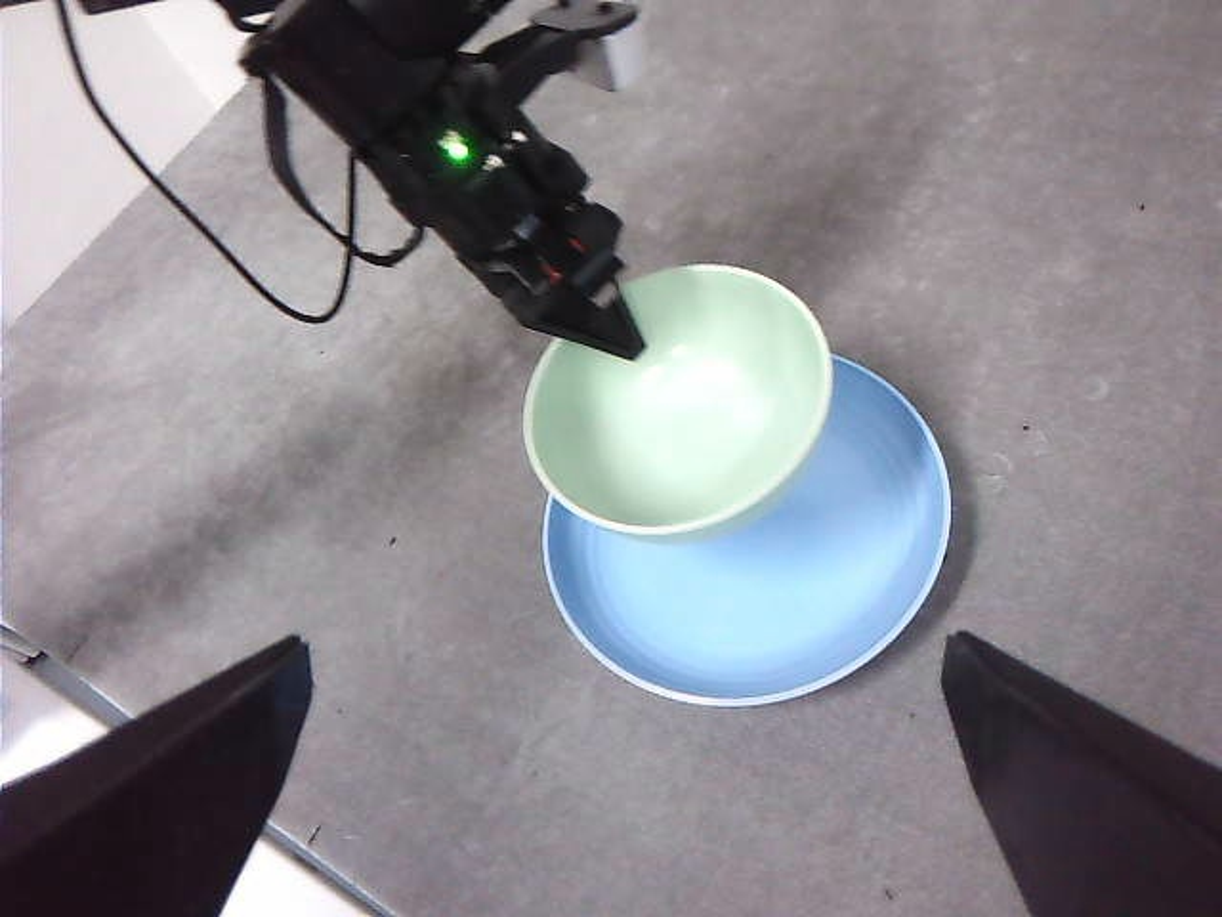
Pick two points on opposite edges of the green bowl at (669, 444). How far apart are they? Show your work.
Physical size ~ 13.6 cm
Opposite edges: (558, 500), (805, 307)
Apparent size = sqrt((805 - 558)**2 + (500 - 307)**2) = 313 px
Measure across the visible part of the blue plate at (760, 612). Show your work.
Physical size ~ 18.6 cm
Opposite edges: (585, 644), (943, 465)
Apparent size = sqrt((943 - 585)**2 + (644 - 465)**2) = 400 px
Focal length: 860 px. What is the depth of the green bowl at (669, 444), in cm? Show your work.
Distance = focal length * physical size / apparent size = 860 * 13.6 / 313 = 37.4 cm
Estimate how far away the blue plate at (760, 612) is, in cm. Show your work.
Distance = focal length * physical size / apparent size = 860 * 18.6 / 400 = 40.0 cm
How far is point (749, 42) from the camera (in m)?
0.65
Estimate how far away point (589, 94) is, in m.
0.67
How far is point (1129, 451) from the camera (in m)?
0.40
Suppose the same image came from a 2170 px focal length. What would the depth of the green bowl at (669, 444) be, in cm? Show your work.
Distance = focal length * physical size / apparent size = 2170 * 13.6 / 313 = 94.3 cm
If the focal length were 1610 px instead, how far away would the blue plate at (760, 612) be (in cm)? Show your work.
Distance = focal length * physical size / apparent size = 1610 * 18.6 / 400 = 74.9 cm
